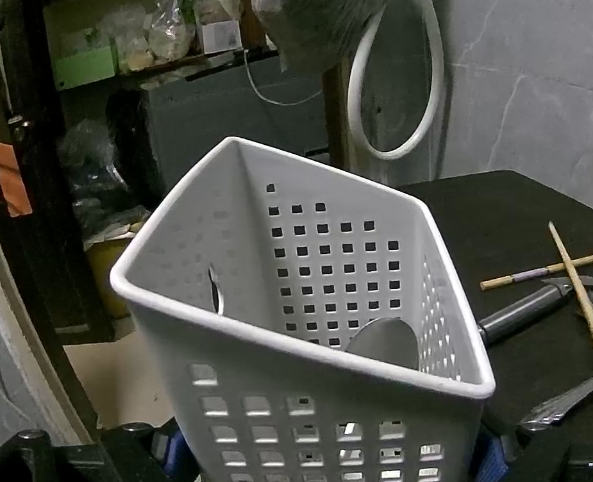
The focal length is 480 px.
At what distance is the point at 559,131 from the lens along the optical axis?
0.55 meters

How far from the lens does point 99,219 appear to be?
164.7cm

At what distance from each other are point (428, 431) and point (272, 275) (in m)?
0.12

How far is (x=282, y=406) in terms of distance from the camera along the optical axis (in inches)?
3.83

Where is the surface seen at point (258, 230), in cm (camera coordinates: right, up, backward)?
(-1.6, 0.5, -20.3)

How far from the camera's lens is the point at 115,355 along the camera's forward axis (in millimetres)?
1640

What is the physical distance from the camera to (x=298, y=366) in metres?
0.09

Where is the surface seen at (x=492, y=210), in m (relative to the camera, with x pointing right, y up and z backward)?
(0.229, 0.039, -0.531)

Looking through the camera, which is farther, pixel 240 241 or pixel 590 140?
pixel 590 140

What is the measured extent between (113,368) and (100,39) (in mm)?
1336

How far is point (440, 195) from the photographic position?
587 mm

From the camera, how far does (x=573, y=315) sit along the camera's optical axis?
0.34 metres

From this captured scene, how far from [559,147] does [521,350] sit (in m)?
0.37

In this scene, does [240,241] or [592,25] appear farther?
[592,25]

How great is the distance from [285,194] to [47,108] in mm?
1729

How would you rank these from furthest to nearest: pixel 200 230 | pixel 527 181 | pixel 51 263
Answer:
pixel 51 263 → pixel 527 181 → pixel 200 230

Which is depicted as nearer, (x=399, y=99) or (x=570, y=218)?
(x=570, y=218)

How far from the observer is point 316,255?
0.20 metres

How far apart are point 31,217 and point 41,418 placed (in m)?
0.86

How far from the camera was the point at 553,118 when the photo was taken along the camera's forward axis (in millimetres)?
552

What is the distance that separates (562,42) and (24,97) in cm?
151.3

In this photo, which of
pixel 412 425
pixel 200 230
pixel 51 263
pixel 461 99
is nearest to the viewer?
pixel 412 425

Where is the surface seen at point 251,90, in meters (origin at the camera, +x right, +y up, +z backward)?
(-0.112, 0.365, -1.125)
